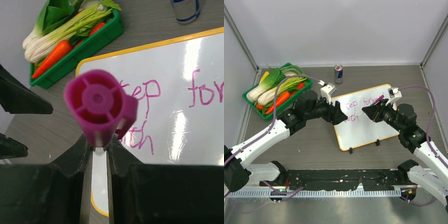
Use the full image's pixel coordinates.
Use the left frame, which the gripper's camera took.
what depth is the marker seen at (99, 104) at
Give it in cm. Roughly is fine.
About 6 cm.
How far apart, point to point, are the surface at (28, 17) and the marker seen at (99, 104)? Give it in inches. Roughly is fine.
About 32 in.
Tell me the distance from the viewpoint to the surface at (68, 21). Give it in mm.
About 567 mm.
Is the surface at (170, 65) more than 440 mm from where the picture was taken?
No.
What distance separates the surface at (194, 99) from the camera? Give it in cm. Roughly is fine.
About 22 cm.
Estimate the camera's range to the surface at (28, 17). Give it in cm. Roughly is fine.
About 71 cm.
